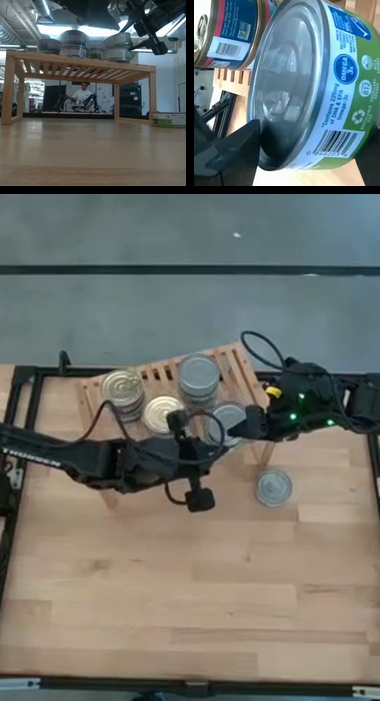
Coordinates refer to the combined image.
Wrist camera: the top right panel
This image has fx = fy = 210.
For this image, determine the depth of the labelled wall located at <365, 135>.
Options: 6 centimeters | 8 centimeters
Answer:
8 centimeters
How far away from the viewer does point <261, 140> sit?
Options: 13 centimeters | 8 centimeters
Answer:
8 centimeters
Say which is more distant from the camera: point <309, 151> or point <346, 181>.
Options: point <346, 181> | point <309, 151>
Answer:
point <346, 181>
Guess how far point <277, 153> is from the lens.
Options: 26 centimeters | 9 centimeters | 15 centimeters | 45 centimeters
Answer:
9 centimeters
Does the gap between the lens and point <326, 52> exceed 5 centimeters?
Options: No | Yes
Answer:
Yes
